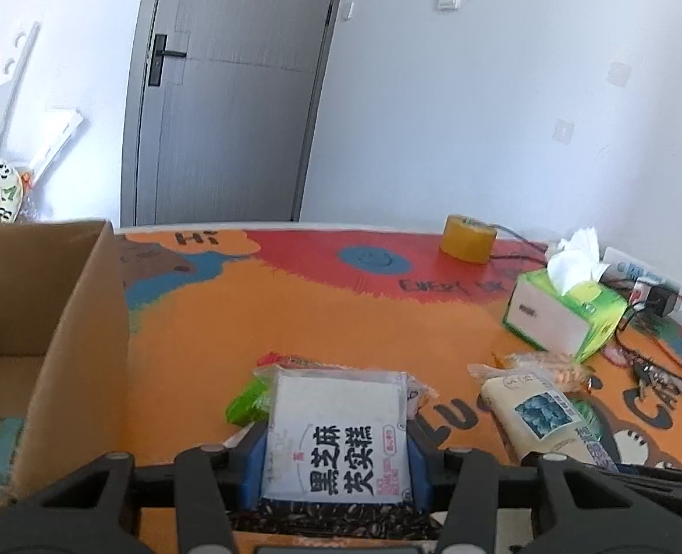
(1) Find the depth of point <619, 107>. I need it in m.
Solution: 0.733 m
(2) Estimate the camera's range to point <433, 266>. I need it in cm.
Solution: 56.8 cm
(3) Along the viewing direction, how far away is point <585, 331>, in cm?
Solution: 36.4 cm
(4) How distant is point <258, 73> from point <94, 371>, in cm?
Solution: 192.2 cm
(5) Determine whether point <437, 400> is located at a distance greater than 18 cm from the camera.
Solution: Yes
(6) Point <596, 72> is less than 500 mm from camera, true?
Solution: No
